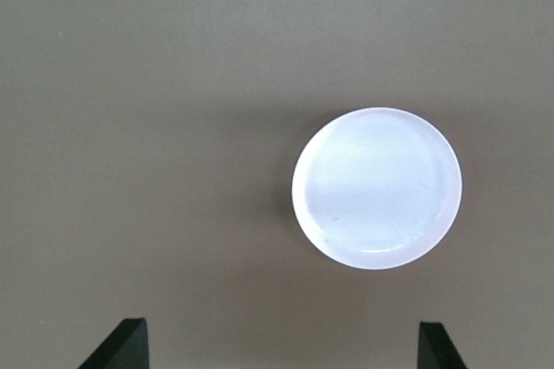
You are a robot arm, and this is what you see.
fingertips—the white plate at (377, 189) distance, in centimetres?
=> roughly 36.7cm
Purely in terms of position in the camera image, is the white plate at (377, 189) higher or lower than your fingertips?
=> higher
